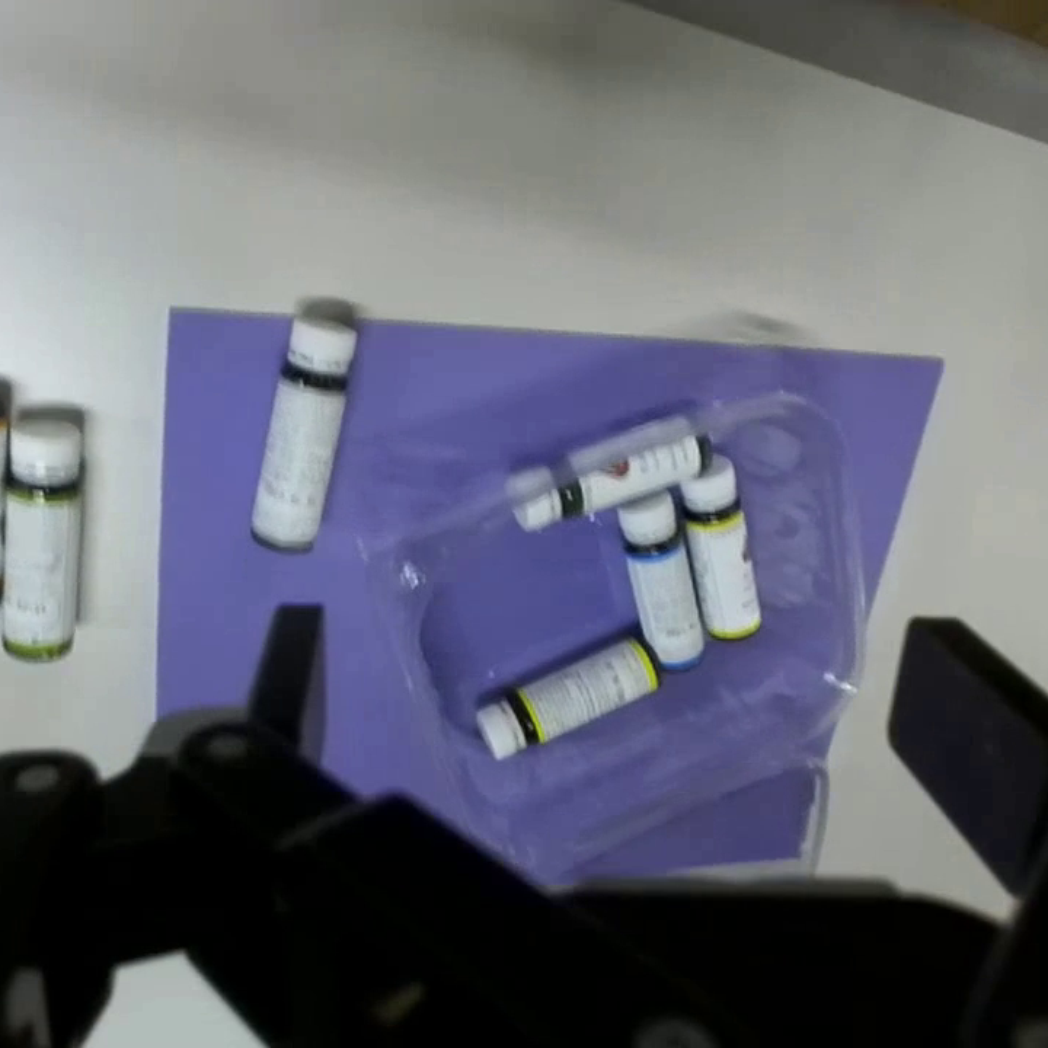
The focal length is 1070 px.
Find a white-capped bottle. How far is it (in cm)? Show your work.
Position in the image: (310, 390)
Endpoints: (280, 550), (330, 301)
Apparent size = √((330 − 280)² + (550 − 301)²) = 254 px
Real size ≈ 9.2 cm
Distance from the camera = focal length × real size ÷ apparent size = 1070 × 9.2 ÷ 254 = 38.8 cm
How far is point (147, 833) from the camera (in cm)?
11.1
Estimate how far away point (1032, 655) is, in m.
0.560
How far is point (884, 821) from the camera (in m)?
0.575
